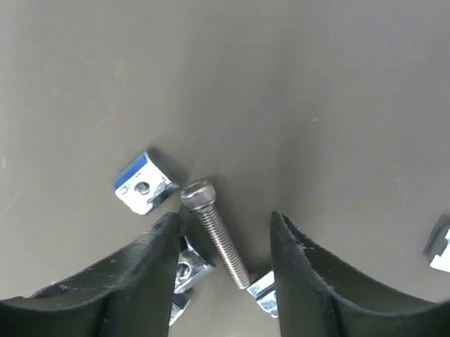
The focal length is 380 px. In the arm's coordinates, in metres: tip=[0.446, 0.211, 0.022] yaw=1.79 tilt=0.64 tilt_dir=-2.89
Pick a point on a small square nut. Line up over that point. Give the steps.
Small square nut: at (143, 186)
Spot straight below the gripper: (224, 221)
Error right in the image ≈ -0.032 m
Error up in the image ≈ 0.014 m
Image right, in the arm's axes = (cos(yaw), sin(yaw)) = (cos(1.79), sin(1.79)) = (-0.217, 0.976)
Image up, in the arm's axes = (-sin(yaw), cos(yaw)) = (-0.976, -0.217)
Move = error right × image right + error up × image up = -0.032 × (-0.217, 0.976) + 0.014 × (-0.976, -0.217) = (-0.007, -0.034) m
Target = tip + move = (0.446, 0.211) + (-0.007, -0.034) = (0.439, 0.177) m
Length of the move = √((-0.007)² + (-0.034)²) = 0.035 m
Lined up before the move (within 0.02 m)? 0.035 ≥ 0.02, so no
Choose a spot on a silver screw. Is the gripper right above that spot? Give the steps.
Silver screw: at (198, 196)
Spot straight below the gripper: (224, 221)
Error right in the image ≈ -0.010 m
Error up in the image ≈ 0.010 m
Image right, in the arm's axes = (cos(yaw), sin(yaw)) = (cos(1.79), sin(1.79)) = (-0.217, 0.976)
Image up, in the arm's axes = (-sin(yaw), cos(yaw)) = (-0.976, -0.217)
Move = error right × image right + error up × image up = -0.010 × (-0.217, 0.976) + 0.010 × (-0.976, -0.217) = (-0.008, -0.012) m
Target = tip + move = (0.446, 0.211) + (-0.008, -0.012) = (0.438, 0.199) m
Length of the move = √((-0.008)² + (-0.012)²) = 0.014 m
Lined up (within 0.02 m)? 0.014 < 0.02, so yes
